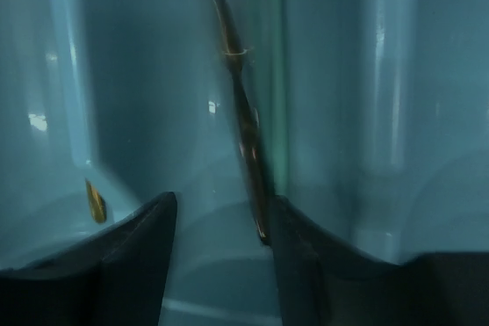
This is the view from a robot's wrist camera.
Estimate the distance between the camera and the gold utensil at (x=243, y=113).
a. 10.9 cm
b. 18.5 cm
b. 18.5 cm
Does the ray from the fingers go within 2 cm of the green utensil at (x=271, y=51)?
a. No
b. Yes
a. No
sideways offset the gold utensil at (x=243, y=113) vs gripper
Right: 1.0 cm.
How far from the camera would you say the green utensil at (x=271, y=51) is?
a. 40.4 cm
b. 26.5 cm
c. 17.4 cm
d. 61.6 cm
c. 17.4 cm
